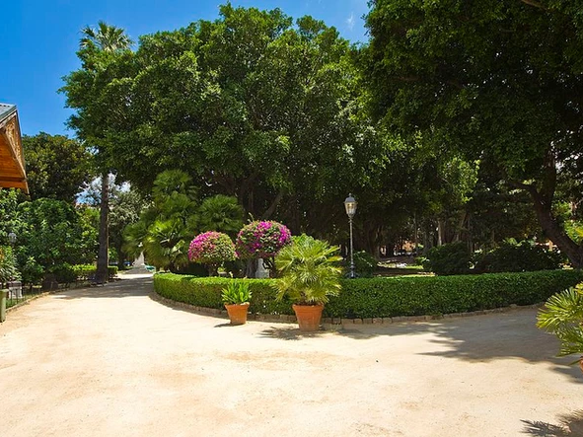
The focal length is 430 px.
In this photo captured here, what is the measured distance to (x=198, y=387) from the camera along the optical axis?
5853mm

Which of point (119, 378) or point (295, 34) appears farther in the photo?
point (295, 34)

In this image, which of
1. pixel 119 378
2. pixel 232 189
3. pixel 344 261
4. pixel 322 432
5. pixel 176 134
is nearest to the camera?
pixel 322 432

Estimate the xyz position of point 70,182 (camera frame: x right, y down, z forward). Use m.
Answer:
(-17.15, -2.76, 32.69)

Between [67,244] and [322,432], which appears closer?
[322,432]

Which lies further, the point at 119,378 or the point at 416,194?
the point at 416,194

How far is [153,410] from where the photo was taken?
195 inches

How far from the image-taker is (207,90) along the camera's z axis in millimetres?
19768

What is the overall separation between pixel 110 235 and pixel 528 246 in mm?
42762

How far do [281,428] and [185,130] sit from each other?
1875 centimetres

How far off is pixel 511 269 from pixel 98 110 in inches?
834

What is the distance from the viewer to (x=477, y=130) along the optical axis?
42.8ft

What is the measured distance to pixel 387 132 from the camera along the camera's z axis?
57.7 ft

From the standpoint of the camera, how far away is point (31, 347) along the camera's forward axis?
8982 mm

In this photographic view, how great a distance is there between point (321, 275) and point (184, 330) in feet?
12.2

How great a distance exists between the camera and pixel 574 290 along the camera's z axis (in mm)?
4637

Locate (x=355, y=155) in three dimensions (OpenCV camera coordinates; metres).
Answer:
(3.16, -3.13, 21.44)

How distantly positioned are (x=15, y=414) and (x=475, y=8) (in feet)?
41.9

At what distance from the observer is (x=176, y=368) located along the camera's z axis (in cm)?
690

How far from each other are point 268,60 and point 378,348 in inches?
644

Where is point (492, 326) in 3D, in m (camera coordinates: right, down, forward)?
(4.65, 2.49, 10.14)

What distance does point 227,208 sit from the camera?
19571 millimetres

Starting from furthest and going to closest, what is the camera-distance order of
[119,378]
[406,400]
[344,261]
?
[344,261] > [119,378] > [406,400]
